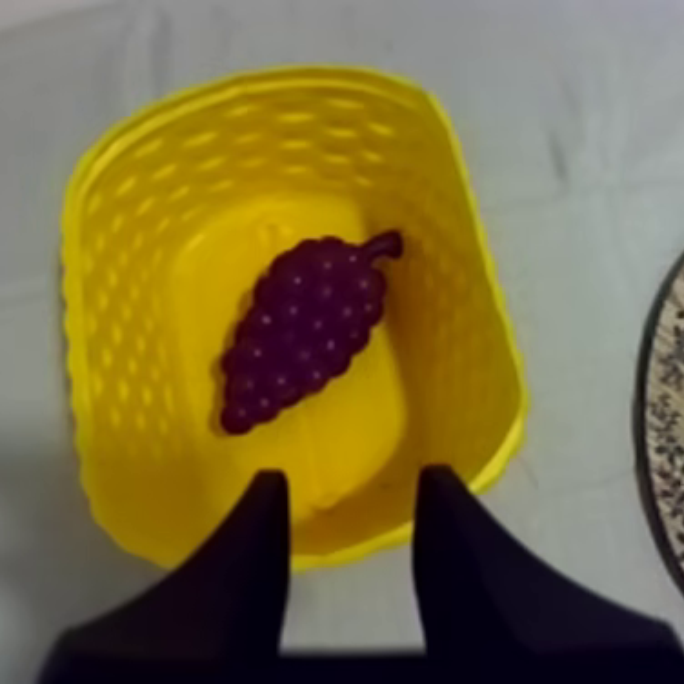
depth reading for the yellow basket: 39.5 cm
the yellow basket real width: 19.1 cm
